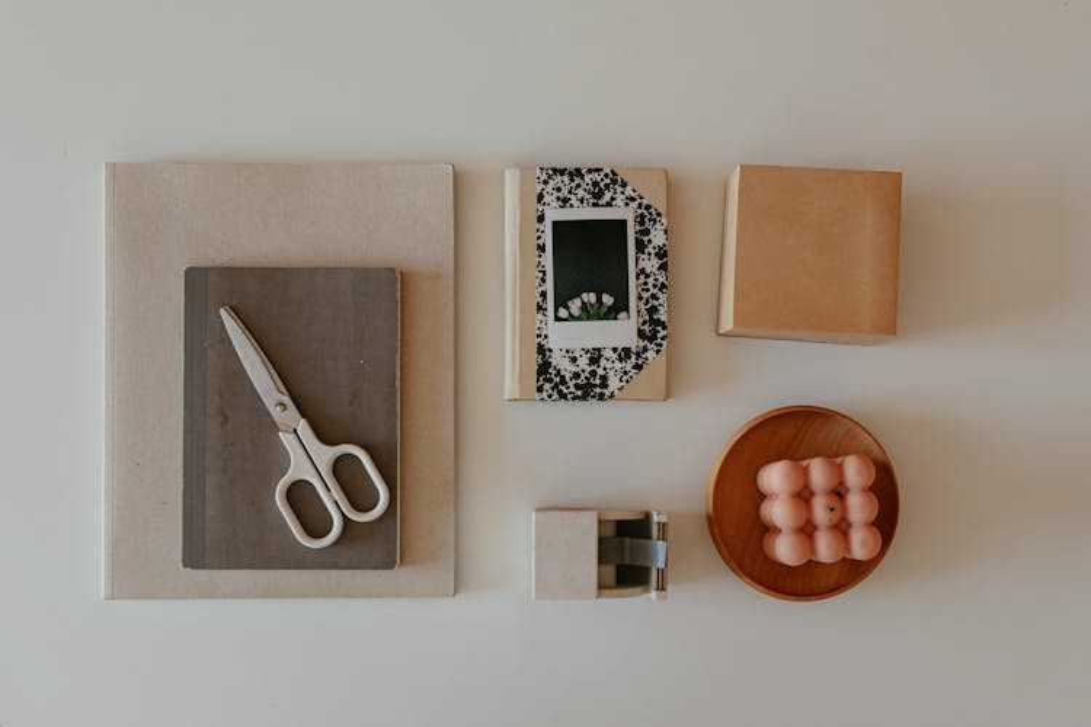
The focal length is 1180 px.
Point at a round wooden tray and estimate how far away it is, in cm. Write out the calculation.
Location: (746, 499)
Endpoints: (768, 593), (813, 407)
Span in the image = √((813 − 768)² + (593 − 407)²) = 191 px
True span ≈ 11.9 cm
Distance = focal length × true span ÷ span in the image = 1180 × 11.9 ÷ 191 = 73.5 cm
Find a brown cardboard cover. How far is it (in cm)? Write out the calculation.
Location: (284, 239)
Endpoints: (234, 596), (296, 166)
Span in the image = √((296 − 234)² + (596 − 166)²) = 434 px
True span ≈ 26.8 cm
Distance = focal length × true span ÷ span in the image = 1180 × 26.8 ÷ 434 = 72.9 cm
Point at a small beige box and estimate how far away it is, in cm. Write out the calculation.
Location: (810, 255)
Endpoints: (720, 287), (899, 223)
Span in the image = √((899 − 720)² + (287 − 223)²) = 190 px
True span ≈ 11.4 cm
Distance = focal length × true span ÷ span in the image = 1180 × 11.4 ÷ 190 = 70.8 cm
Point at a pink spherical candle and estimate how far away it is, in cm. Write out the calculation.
Location: (819, 509)
Endpoints: (758, 509), (877, 511)
Span in the image = √((877 − 758)² + (511 − 509)²) = 119 px
True span ≈ 7.0 cm
Distance = focal length × true span ÷ span in the image = 1180 × 7.0 ÷ 119 = 69.4 cm
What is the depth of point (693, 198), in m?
0.747
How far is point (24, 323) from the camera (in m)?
0.740
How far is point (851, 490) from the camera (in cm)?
69.1
